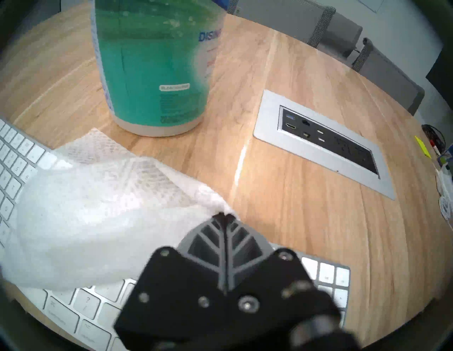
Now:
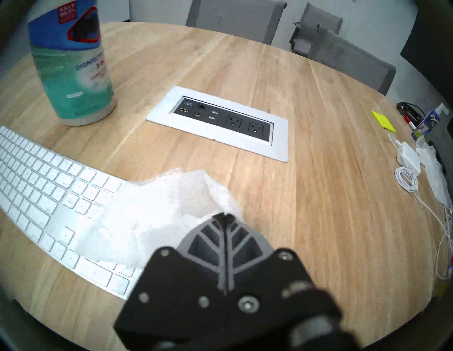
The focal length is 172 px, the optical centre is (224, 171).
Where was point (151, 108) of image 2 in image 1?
[254, 119]
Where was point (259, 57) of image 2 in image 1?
[322, 65]
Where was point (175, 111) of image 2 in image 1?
[282, 127]
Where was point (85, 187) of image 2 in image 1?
hidden
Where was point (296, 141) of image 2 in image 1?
[392, 174]
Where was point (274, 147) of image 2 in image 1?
[382, 181]
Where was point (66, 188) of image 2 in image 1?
hidden
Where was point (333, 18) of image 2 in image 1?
[354, 26]
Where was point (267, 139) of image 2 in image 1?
[375, 171]
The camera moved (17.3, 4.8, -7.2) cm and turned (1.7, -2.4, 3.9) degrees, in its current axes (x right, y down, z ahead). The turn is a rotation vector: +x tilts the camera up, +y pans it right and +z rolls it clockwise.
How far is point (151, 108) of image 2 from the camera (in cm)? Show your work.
Match in image 1: (254, 119)
Lens distortion: small
Corrected for the turn = (254, 119) rotated by (-1.7, 2.4, -3.9) degrees = (258, 122)
Shift in x = 258 - 151 = 107 px
Pixels from centre = 258 - 224 = 34 px
Depth = (focal length * move right - pixels from centre * move ahead) / shift = (172 * 17.3 - 34 * (-7.2)) / 107 = (2975.6 - (-244.8)) / 107 = 3220.4 / 107 = 30.1 cm
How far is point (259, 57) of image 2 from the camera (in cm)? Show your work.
Match in image 1: (322, 65)
Lens distortion: too large to triangulate
Depth by eye ~ 53.1 cm
